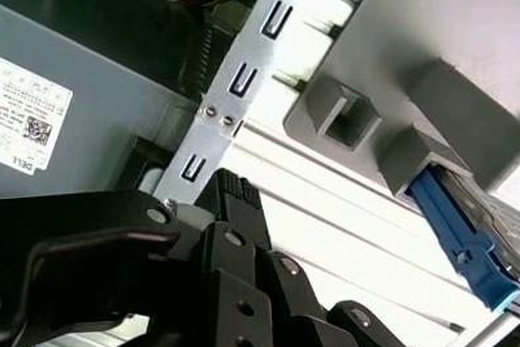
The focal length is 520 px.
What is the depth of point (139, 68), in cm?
19.7
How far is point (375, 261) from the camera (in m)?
0.423
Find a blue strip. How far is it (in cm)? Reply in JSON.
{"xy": [469, 250], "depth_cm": 26.0}
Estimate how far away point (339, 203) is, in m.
0.396
